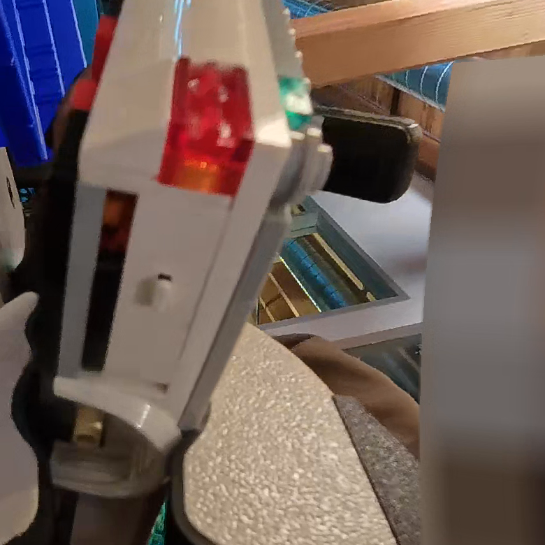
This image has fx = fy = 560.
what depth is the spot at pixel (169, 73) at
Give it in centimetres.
Approximately 6.6 cm.
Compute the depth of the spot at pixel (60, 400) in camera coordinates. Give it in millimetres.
The camera is 78 mm from the spot at pixel (60, 400).
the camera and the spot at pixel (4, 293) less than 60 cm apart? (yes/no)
yes
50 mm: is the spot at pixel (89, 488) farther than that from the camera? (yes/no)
yes
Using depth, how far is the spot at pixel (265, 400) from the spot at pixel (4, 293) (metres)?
Just about 0.372 m.
